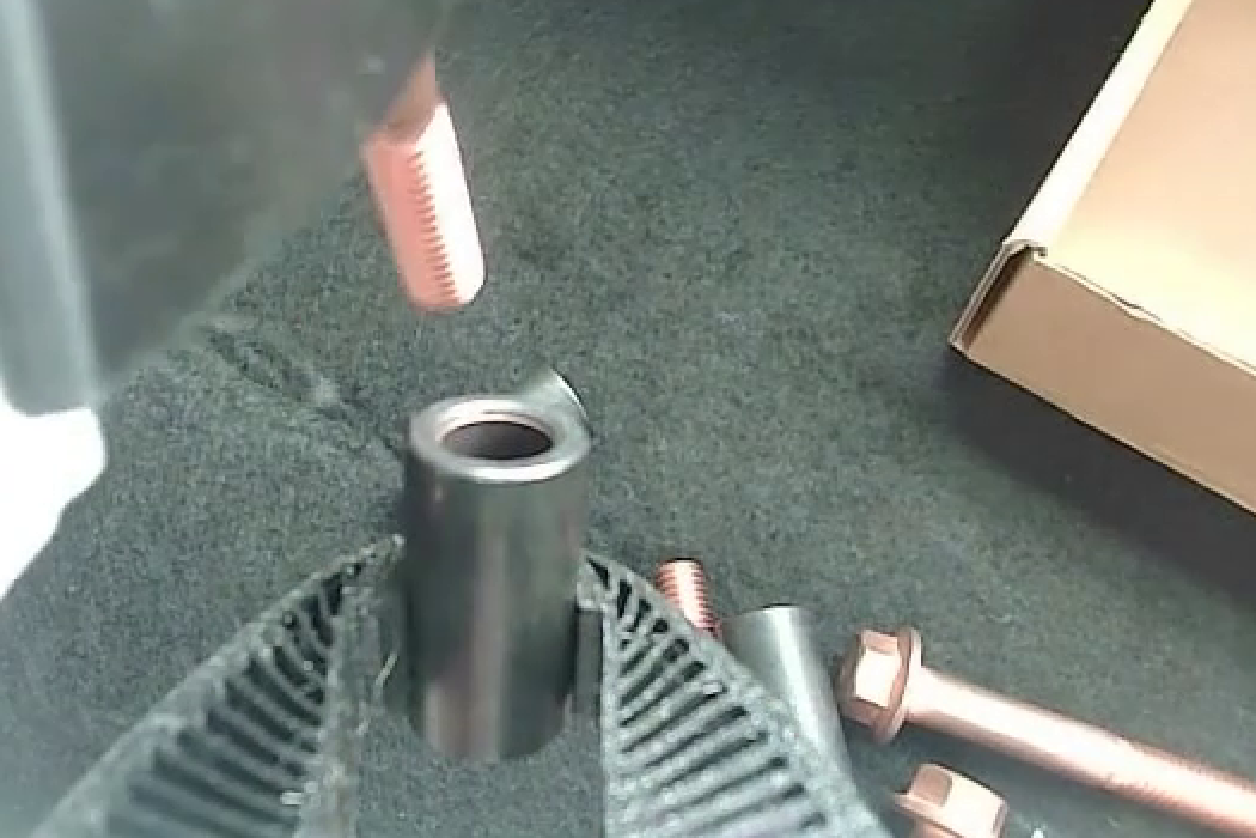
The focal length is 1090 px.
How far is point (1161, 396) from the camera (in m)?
0.197
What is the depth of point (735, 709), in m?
0.098
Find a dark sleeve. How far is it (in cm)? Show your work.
Position in the image: (501, 535)
Endpoints: (482, 762), (498, 396)
Apparent span = √((498 − 482)² + (762 − 396)²) = 366 px
Actual span ≈ 4.0 cm
Depth = focal length × actual span ÷ apparent span = 1090 × 4.0 ÷ 366 = 11.9 cm
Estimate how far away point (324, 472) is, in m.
0.228
